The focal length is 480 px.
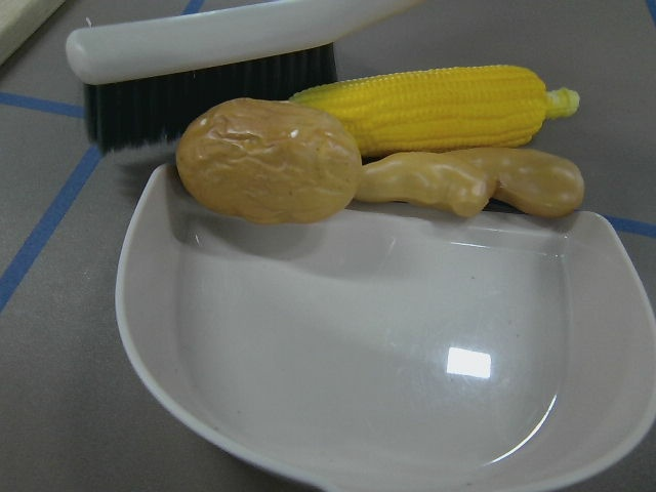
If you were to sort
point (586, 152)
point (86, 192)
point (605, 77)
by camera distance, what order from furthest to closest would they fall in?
point (605, 77) > point (586, 152) > point (86, 192)

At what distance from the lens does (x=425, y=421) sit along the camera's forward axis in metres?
0.209

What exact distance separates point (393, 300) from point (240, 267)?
3.14 inches

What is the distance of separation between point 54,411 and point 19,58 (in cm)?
25.1

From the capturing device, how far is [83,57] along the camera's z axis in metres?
0.213

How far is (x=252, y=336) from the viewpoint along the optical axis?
22.4 cm

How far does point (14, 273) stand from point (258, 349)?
12.7cm

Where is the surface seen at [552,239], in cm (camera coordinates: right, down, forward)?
(12.9, -0.5, 27.4)

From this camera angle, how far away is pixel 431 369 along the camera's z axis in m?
0.223

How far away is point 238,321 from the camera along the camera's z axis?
0.749ft

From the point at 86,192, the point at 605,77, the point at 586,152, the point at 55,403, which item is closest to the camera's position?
the point at 55,403

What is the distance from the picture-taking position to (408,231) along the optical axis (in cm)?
26.6

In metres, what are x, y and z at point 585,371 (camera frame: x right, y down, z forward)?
(0.123, 0.059, 0.227)

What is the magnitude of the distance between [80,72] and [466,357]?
0.734ft

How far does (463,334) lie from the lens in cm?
23.5

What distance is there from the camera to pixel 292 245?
10.04 inches

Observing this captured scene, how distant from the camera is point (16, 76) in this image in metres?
0.312

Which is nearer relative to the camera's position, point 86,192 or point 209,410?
point 209,410

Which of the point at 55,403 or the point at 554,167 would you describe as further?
the point at 554,167

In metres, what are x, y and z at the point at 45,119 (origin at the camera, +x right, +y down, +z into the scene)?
(-0.174, -0.080, 0.293)

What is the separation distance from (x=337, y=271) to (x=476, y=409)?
9.3 centimetres
